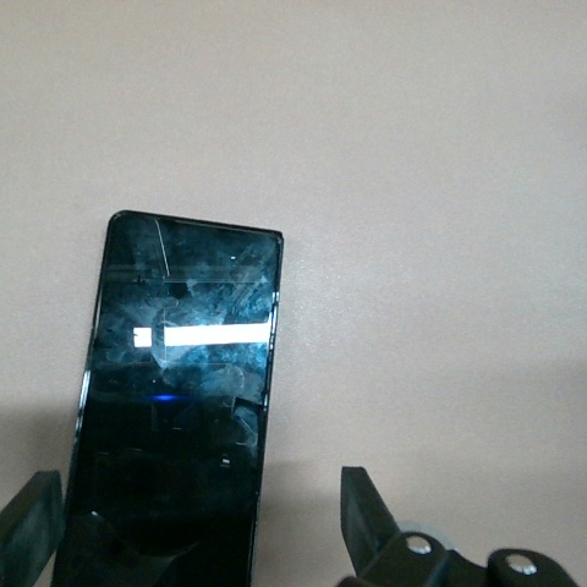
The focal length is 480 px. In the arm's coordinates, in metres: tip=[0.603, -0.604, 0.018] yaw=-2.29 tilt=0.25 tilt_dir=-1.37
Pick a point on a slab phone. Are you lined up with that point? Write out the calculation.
Slab phone: at (182, 391)
Going straight down, the gripper lands at: (202, 473)
Error right in the image ≈ -0.007 m
Error up in the image ≈ 0.029 m
Image right, in the arm's axes = (cos(yaw), sin(yaw)) = (cos(-2.29), sin(-2.29)) = (-0.659, -0.752)
Image up, in the arm's axes = (-sin(yaw), cos(yaw)) = (0.752, -0.659)
Move = error right × image right + error up × image up = -0.007 × (-0.659, -0.752) + 0.029 × (0.752, -0.659) = (0.026, -0.014) m
Target = tip + move = (0.603, -0.604) + (0.026, -0.014) = (0.629, -0.618) m
Length of the move = √(0.026² + (-0.014)²) = 0.030 m
Lined up (within 0.02 m)? 0.030 ≥ 0.02, so no
